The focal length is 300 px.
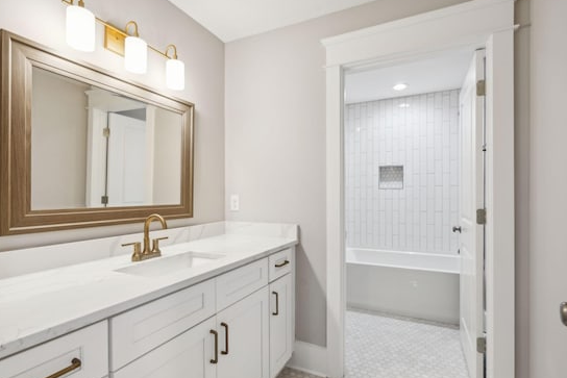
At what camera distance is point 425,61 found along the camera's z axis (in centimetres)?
269

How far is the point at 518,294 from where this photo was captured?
1.50 m

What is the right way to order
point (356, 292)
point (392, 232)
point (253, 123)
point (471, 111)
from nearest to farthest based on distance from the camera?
point (471, 111), point (253, 123), point (356, 292), point (392, 232)

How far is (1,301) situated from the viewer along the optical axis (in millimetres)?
919

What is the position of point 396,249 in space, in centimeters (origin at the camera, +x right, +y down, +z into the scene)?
(149, 79, 383)

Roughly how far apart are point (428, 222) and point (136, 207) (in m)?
3.32

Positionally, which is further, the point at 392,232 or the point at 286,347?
the point at 392,232

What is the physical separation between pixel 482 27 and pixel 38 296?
7.39 feet

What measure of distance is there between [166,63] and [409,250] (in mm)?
3395

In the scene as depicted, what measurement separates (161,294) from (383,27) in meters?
1.84

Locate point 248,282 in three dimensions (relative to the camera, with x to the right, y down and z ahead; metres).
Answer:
(-0.18, 0.48, 1.52)

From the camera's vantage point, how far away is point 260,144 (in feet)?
7.27

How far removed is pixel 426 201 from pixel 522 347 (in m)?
2.36

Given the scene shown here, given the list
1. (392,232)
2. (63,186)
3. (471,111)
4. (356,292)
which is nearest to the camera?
(63,186)

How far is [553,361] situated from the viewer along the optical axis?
1221 mm

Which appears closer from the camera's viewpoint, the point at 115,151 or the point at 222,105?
the point at 115,151

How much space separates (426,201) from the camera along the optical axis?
12.1 feet

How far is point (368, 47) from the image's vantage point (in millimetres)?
1822

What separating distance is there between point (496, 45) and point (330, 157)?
1.05 metres

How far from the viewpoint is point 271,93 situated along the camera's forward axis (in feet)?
7.11

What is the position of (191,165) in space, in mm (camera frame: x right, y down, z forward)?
(-626, -164, 2044)

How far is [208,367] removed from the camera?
48.9 inches
